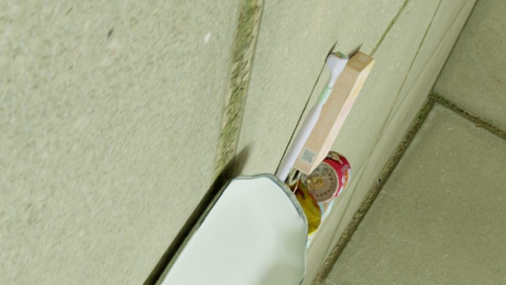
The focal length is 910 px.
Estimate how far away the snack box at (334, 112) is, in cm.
118.4
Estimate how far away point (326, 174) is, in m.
1.262
